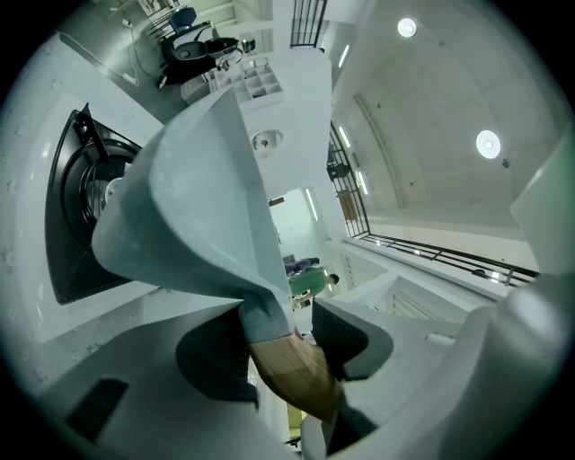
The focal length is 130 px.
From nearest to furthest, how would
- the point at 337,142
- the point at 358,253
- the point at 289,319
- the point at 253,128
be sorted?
the point at 289,319 → the point at 253,128 → the point at 358,253 → the point at 337,142

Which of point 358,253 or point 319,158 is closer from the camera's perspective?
point 319,158

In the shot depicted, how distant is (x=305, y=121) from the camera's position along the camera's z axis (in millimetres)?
2165

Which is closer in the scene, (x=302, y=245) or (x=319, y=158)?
(x=319, y=158)

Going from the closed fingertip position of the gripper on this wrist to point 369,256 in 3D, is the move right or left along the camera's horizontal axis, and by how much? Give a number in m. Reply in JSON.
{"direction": "right", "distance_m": 1.763}

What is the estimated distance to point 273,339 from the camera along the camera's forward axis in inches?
2.90

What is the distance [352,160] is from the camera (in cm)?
453.8

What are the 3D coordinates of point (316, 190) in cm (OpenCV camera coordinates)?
(88.1, -123.6, 381.0)

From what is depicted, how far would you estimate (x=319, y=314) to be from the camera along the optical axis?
92mm

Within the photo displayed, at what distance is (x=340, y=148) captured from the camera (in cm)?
375.4

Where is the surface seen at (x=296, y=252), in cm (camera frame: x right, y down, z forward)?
(38.0, 72.1, 489.6)

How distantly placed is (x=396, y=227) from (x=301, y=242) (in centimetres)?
315.3

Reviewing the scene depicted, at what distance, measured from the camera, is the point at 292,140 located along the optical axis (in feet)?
7.337

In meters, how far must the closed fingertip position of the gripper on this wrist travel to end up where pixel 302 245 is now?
4.805

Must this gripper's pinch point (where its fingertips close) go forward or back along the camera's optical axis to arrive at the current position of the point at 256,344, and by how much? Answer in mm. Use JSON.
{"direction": "back", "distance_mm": 39}

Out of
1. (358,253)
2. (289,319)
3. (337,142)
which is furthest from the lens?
(337,142)

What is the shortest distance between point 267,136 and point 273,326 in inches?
110.73

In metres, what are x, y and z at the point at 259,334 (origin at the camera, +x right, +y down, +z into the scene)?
(-0.018, 0.068, 0.076)

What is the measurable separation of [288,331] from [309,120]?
3079mm

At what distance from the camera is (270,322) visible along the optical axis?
3.16 inches

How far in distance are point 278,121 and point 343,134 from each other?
11.845 feet

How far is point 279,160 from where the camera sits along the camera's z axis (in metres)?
2.308

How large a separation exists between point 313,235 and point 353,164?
10.392 ft

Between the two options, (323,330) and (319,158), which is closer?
(323,330)

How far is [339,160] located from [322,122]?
6.403 ft

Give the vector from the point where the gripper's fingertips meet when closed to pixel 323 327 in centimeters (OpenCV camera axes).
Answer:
(1.9, 1.6, -2.5)

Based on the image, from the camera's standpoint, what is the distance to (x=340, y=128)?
4264 mm
